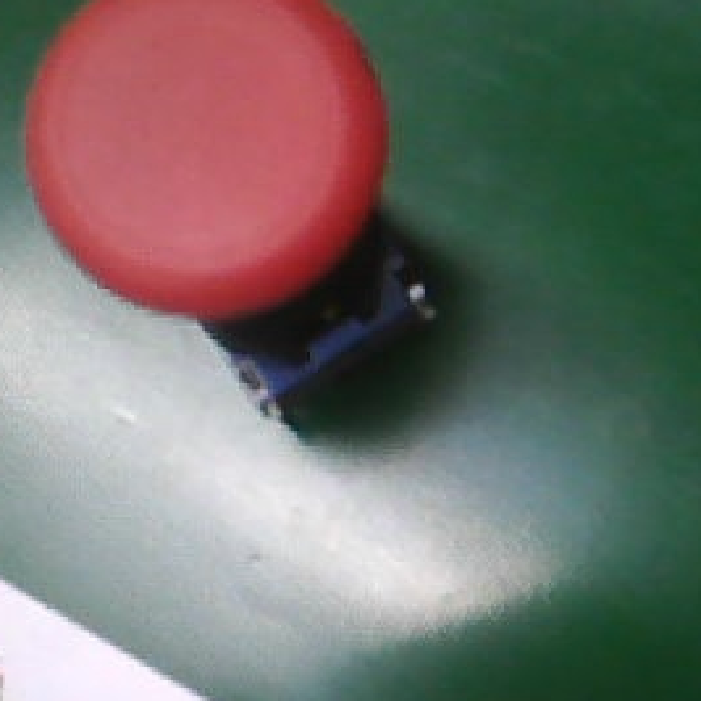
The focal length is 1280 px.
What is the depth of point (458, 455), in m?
0.20
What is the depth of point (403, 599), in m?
0.19
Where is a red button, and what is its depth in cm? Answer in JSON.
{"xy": [206, 106], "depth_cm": 13.0}
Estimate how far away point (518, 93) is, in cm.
20.6
